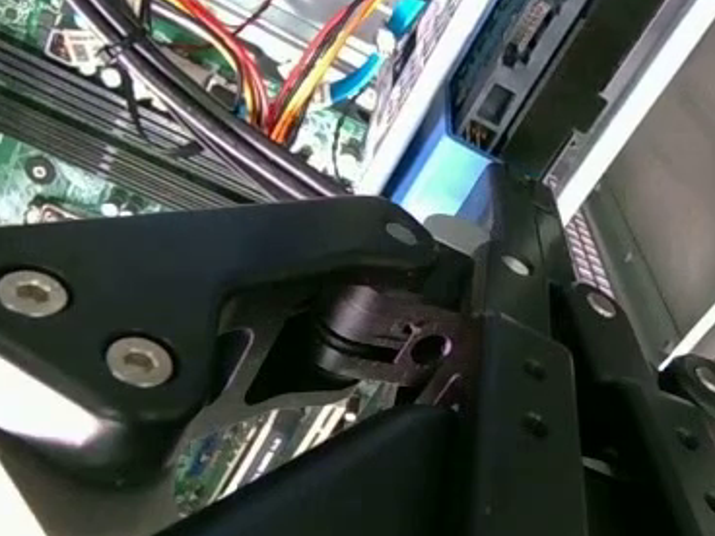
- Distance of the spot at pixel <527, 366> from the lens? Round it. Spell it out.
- Nine centimetres.
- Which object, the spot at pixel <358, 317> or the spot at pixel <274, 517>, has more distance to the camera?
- The spot at pixel <358, 317>.
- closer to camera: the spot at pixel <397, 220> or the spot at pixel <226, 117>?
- The spot at pixel <397, 220>.
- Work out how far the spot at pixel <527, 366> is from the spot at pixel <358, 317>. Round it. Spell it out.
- Three centimetres.
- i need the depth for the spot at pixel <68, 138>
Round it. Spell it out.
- Thirty-one centimetres.
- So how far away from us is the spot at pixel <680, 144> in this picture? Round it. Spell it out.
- Twenty-five centimetres.
